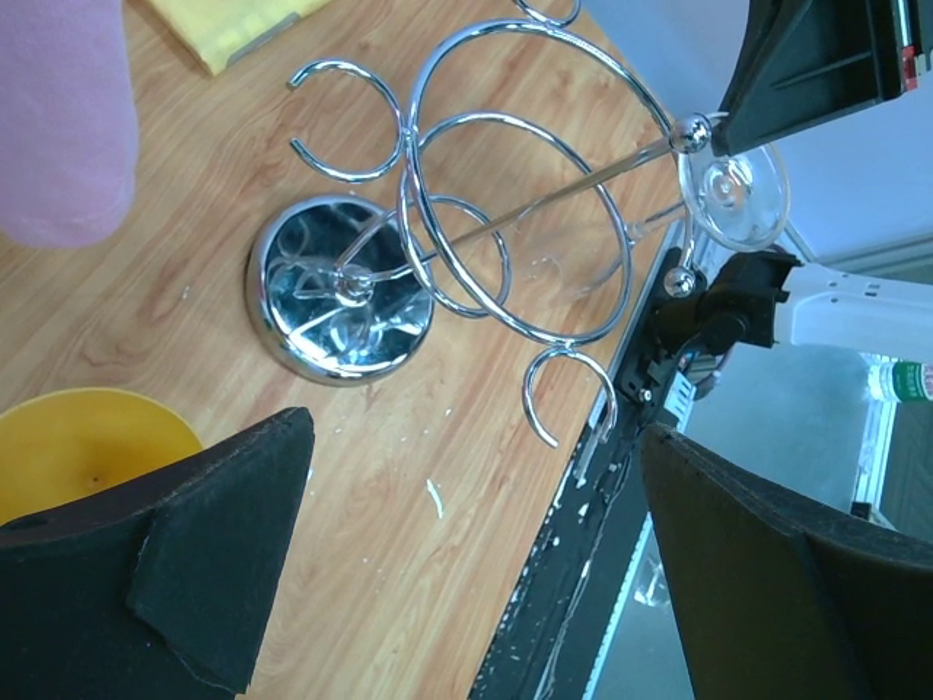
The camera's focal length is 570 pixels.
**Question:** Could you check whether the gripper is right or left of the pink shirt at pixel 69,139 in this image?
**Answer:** right

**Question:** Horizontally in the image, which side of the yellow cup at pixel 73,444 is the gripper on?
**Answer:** right

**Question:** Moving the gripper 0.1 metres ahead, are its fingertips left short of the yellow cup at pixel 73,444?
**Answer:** No

